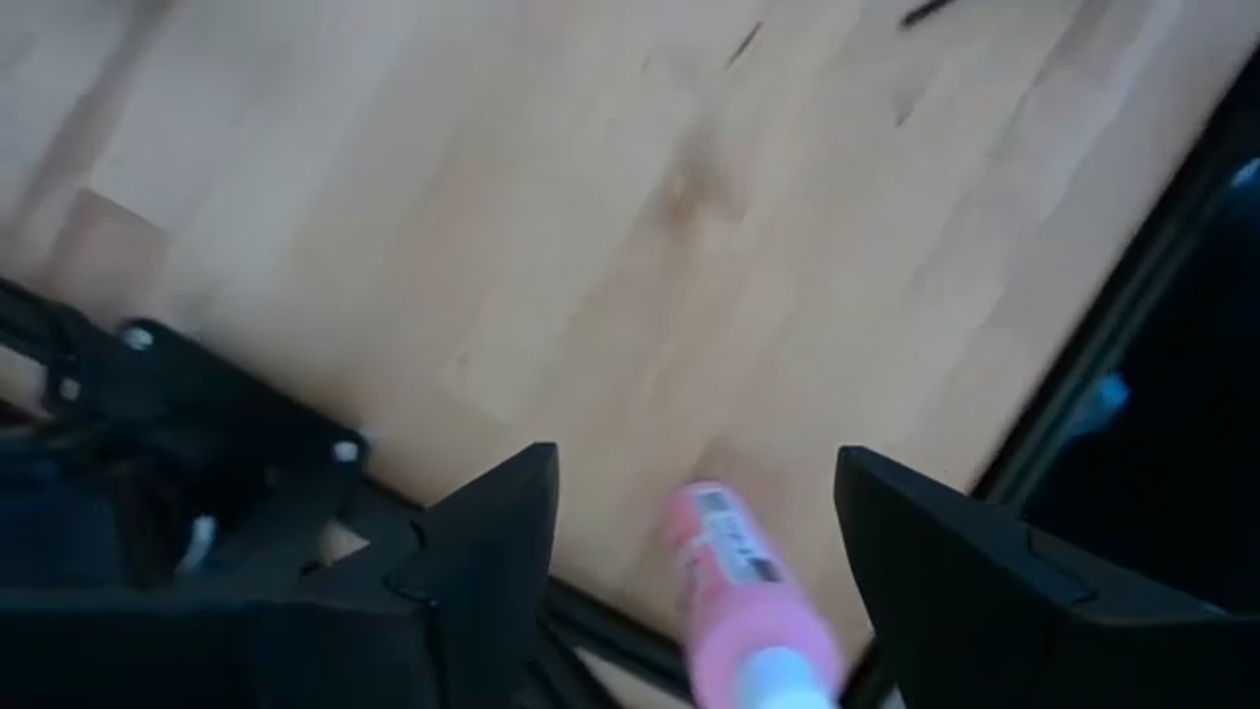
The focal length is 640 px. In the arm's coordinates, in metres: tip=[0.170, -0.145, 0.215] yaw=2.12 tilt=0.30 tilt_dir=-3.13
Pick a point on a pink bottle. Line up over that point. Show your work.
Pink bottle: pixel (762, 650)
Going straight down, the gripper lands at: (588, 360)
Gap right in the picture ≈ 0.043 m
Gap up in the picture ≈ -0.080 m
Picture right, in the arm's axes = (cos(yaw), sin(yaw)) = (cos(2.12), sin(2.12)) = (-0.522, 0.853)
Picture up, in the arm's axes = (-sin(yaw), cos(yaw)) = (-0.853, -0.522)
Move = gap right * picture right + gap up * picture up = 0.043 * (-0.522, 0.853) + (-0.080) * (-0.853, -0.522) = (0.046, 0.078) m
Target = tip + move = (0.170, -0.145) + (0.046, 0.078) = (0.216, -0.067) m
Distance to move = sqrt(0.046^2 + 0.078^2) = 0.091 m
Lined up before moving (within 0.02 m)? 0.091 >= 0.02, so no
